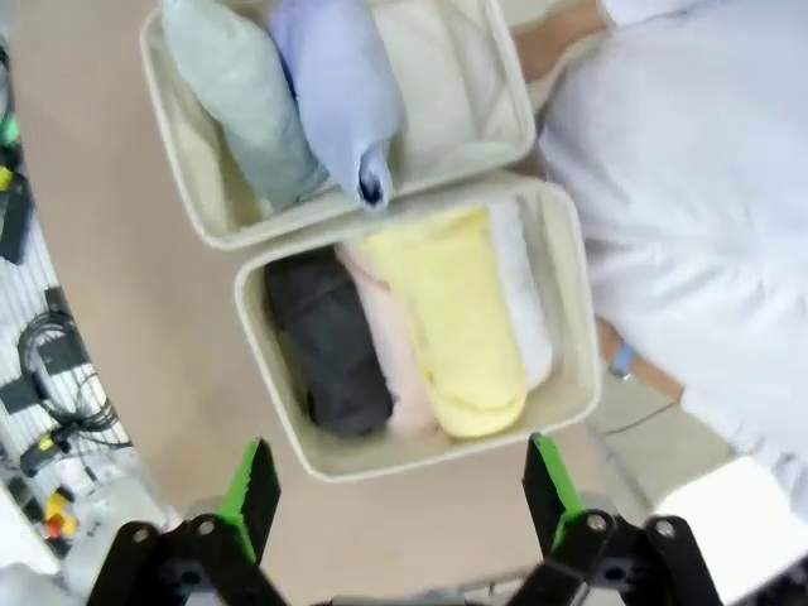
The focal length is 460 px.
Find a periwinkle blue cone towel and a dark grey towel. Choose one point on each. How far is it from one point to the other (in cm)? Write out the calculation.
Periwinkle blue cone towel: pixel (330, 43), depth ~ 30.7 cm
Dark grey towel: pixel (312, 297), depth ~ 39.7 cm
Gap across the image ~ 19.4 cm
Depth gap = 39.7 - 30.7 = 9.0 cm
Straight-line distance = sqrt(gap across the image**2 + depth gap**2) = sqrt(19.4**2 + 9.0**2) = 21.4 cm
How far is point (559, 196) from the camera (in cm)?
33.6
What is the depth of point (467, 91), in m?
0.422
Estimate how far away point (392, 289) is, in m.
0.371
